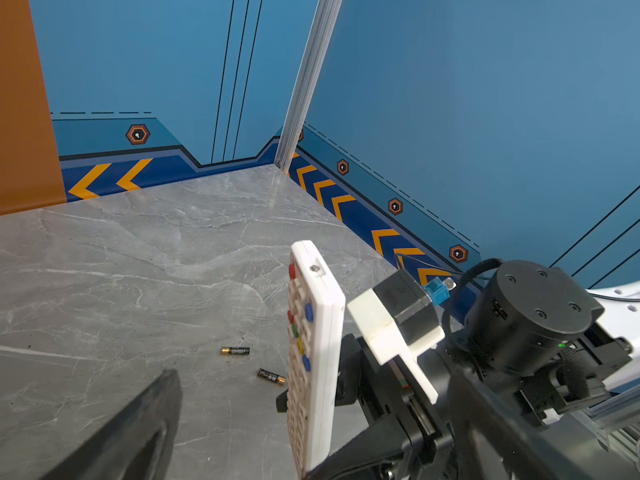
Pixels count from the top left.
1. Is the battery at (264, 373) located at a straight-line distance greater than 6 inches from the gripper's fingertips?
yep
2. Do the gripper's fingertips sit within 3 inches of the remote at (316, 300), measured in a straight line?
yep
